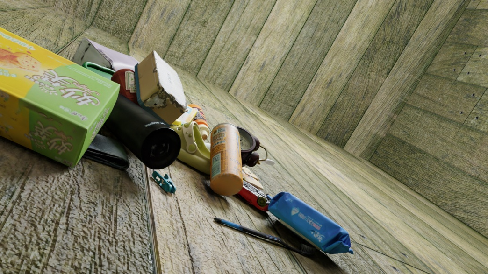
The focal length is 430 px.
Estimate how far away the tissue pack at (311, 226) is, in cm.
73.2
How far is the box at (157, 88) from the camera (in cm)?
84.7
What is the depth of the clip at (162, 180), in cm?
67.3
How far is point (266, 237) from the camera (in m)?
0.661
